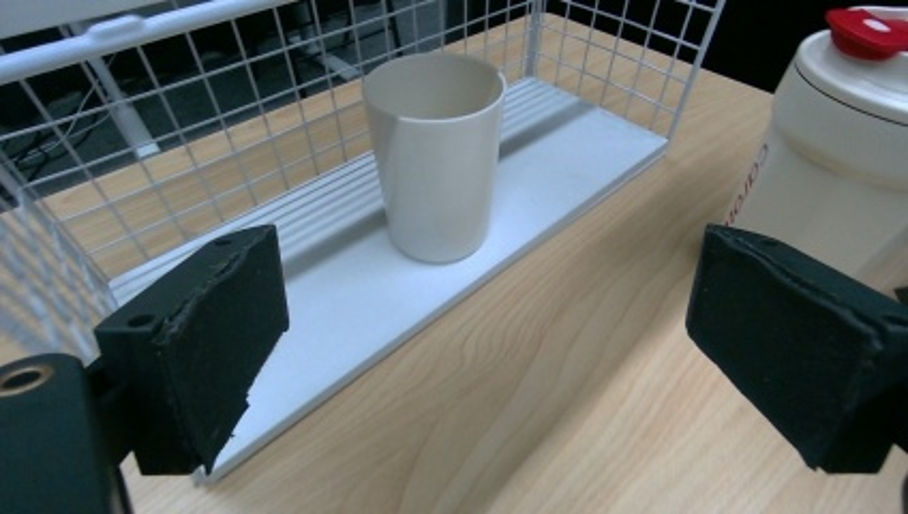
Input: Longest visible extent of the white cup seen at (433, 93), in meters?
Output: 0.115 m.
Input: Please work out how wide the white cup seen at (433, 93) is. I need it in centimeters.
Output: 6.4 cm.
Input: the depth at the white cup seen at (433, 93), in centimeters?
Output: 26.8 cm.
